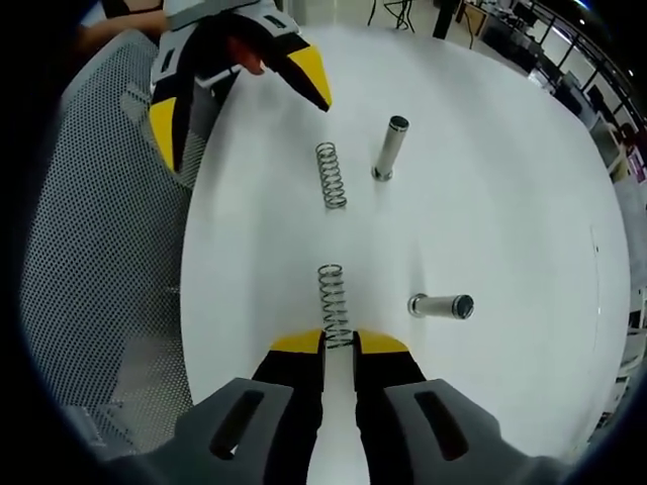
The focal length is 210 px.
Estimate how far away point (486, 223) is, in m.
0.147
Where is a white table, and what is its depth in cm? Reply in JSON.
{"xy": [505, 202], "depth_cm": 15.3}
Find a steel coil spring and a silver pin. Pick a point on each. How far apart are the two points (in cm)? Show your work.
Steel coil spring: at (333, 297), depth ≈ 13.4 cm
Silver pin: at (442, 306), depth ≈ 9.0 cm
Difference in the image plane ≈ 5.3 cm
Depth difference = 13.4 - 9.0 = 4.4 cm
Straight-line distance = √(difference in the image plane² + depth difference²) = √(5.3² + 4.4²) = 6.9 cm
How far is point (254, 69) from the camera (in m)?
0.138
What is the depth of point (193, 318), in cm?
13.3
